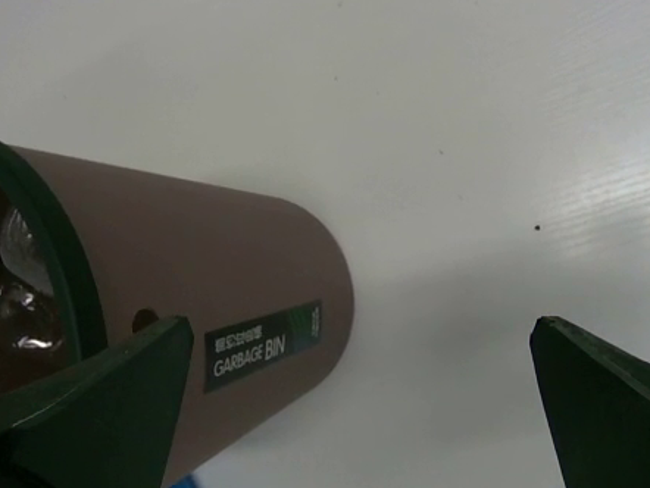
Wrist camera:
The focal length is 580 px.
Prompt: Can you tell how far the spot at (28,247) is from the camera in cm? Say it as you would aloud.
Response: twenty-eight centimetres

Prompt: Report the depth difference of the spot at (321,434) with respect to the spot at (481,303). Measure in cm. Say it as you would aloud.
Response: six centimetres

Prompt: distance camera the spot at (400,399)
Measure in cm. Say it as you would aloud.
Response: forty centimetres

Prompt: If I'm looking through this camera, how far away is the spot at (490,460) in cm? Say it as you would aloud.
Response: thirty-seven centimetres

